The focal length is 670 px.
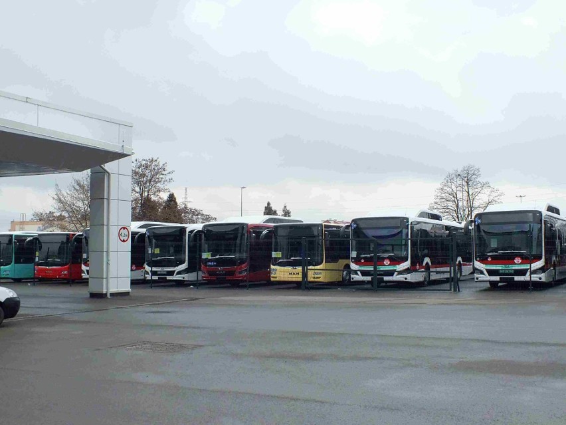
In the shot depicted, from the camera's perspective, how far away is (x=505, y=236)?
24875mm

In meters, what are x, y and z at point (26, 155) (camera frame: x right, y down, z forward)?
(-7.20, -1.59, 18.97)

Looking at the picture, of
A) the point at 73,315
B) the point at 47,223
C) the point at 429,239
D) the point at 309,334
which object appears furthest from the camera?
the point at 47,223

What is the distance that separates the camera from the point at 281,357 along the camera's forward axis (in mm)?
9758

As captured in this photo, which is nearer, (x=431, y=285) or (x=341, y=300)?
(x=341, y=300)

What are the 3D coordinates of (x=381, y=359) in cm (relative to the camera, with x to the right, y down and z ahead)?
(137, 204, 939)

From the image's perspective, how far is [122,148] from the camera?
20922 millimetres

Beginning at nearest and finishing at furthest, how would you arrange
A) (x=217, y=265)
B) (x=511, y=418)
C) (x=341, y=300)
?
(x=511, y=418)
(x=341, y=300)
(x=217, y=265)

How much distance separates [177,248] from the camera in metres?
32.1

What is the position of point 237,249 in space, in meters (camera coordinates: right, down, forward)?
(-2.04, 1.64, 30.25)

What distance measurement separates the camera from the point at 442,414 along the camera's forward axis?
6.31m

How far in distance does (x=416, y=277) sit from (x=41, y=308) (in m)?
14.4

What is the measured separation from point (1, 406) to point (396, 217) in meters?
21.2

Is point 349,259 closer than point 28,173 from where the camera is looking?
No

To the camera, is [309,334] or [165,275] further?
[165,275]

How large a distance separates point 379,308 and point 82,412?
11987 millimetres

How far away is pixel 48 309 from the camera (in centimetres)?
1892

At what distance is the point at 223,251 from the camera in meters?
30.5

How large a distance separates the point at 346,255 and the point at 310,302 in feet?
29.7

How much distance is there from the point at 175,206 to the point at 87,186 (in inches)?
444

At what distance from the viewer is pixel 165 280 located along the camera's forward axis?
3322 centimetres

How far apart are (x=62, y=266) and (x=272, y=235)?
1264 centimetres

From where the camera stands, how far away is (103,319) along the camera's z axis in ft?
52.0
